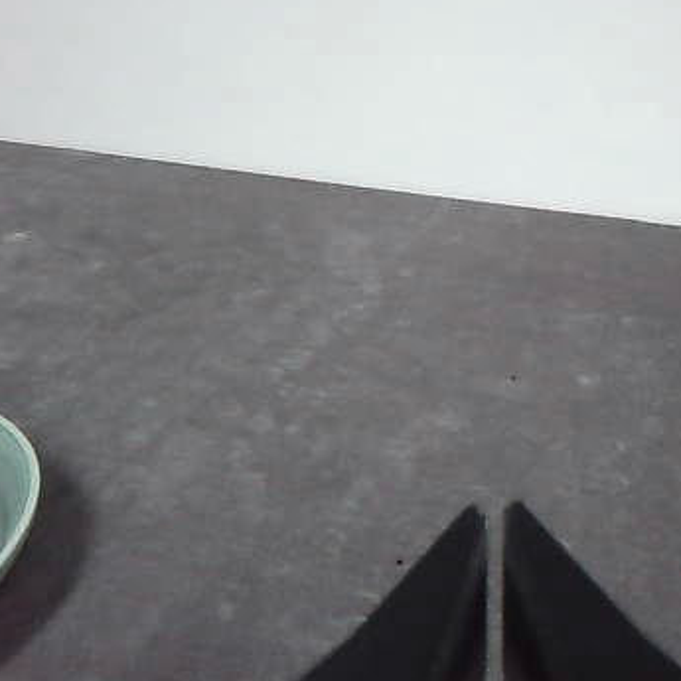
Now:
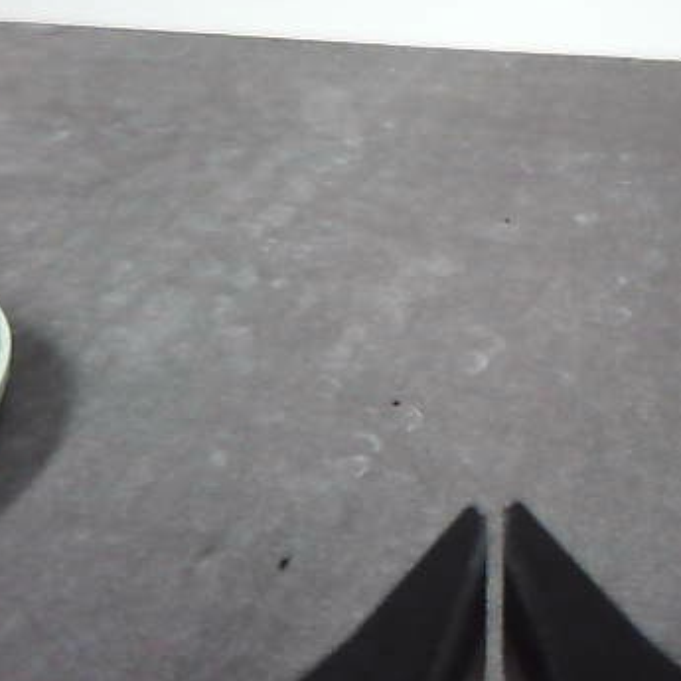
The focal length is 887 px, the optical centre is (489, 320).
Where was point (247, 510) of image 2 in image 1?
[251, 667]
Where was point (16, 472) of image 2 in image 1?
[31, 613]
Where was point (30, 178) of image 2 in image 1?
[64, 307]
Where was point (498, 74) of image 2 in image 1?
[511, 228]
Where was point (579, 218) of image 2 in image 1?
[582, 379]
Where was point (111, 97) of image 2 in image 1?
[145, 230]
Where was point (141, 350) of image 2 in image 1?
[158, 491]
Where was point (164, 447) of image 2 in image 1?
[175, 595]
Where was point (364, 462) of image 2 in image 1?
hidden
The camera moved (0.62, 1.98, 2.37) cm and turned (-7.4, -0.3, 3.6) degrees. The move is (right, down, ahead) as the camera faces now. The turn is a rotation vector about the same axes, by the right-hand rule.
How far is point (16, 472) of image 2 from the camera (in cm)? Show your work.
Match in image 1: (31, 613)
Lens distortion: small
With the camera's turn undone = (31, 613) rotated by (7.4, 0.3, -3.6) degrees = (68, 517)
Disparity in x = 68 − 16 = 52 px
Pixels from centre = 68 − 489 = -421 px
Depth = (focal length × move right − pixels from centre × move ahead) ÷ disparity = (887 × 0.62 − (-421) × 2.37) ÷ 52 = (549.94 − (-997.77)) ÷ 52 = 1547.71 ÷ 52 = 29.8 cm
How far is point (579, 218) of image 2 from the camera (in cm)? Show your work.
Match in image 1: (582, 379)
Lens distortion: small
With the camera's turn undone = (582, 379) rotated by (7.4, 0.3, -3.6) degrees = (587, 258)
Disparity in y = 258 − 218 = 40 px
Pixels from centre = 258 − 320 = -62 px
Depth = (focal length × move down − pixels from centre × move ahead) ÷ disparity = (887 × 1.98 − (-62) × 2.37) ÷ 40 = (1756.26 − (-146.94)) ÷ 40 = 1903.2 ÷ 40 = 47.6 cm
